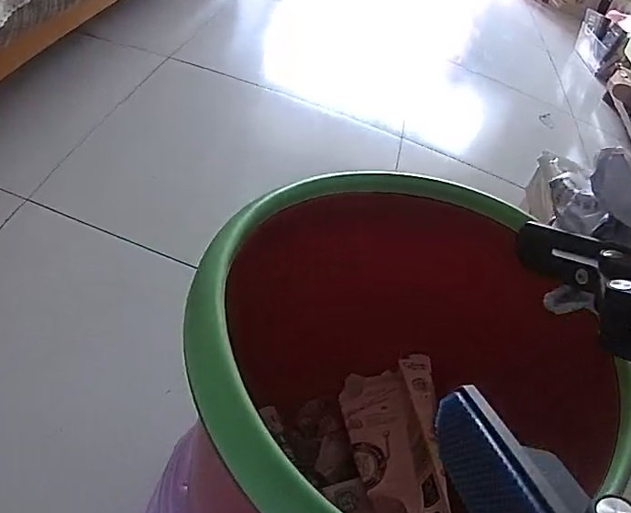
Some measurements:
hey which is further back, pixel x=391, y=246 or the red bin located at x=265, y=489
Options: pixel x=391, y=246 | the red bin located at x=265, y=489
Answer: pixel x=391, y=246
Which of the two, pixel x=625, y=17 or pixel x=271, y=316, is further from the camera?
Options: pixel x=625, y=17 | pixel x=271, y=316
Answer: pixel x=625, y=17
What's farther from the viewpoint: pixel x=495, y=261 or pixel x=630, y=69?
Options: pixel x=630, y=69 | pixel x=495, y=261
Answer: pixel x=630, y=69
